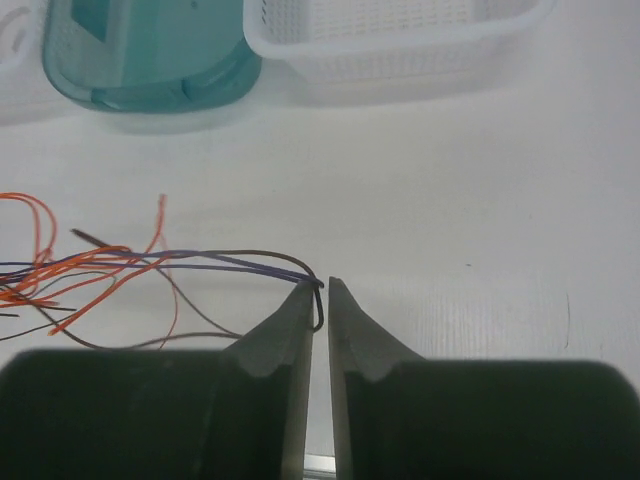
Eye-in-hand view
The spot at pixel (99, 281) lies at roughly 44.7 cm from the camera.
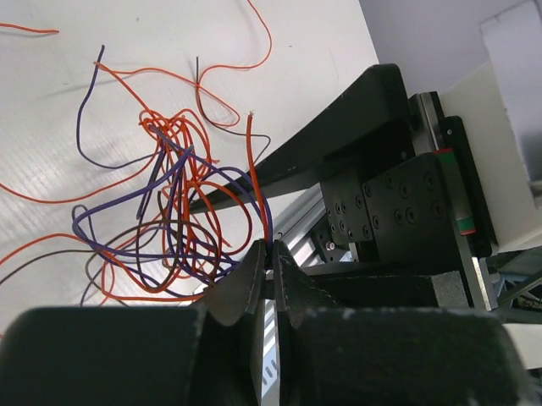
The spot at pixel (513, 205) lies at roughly 10.2 cm from the camera.
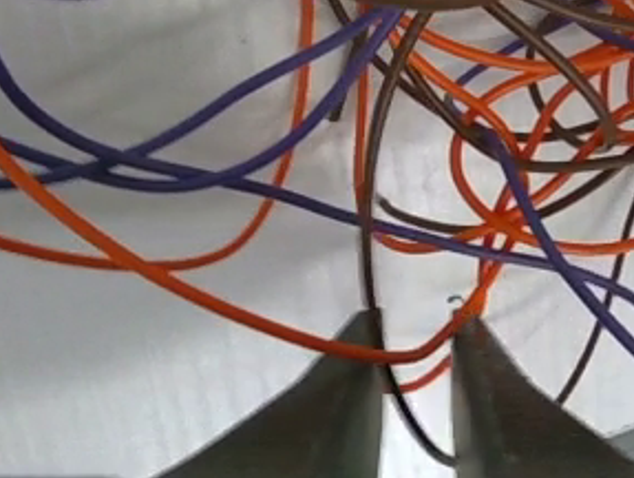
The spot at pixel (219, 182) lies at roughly 15.1 cm from the camera.
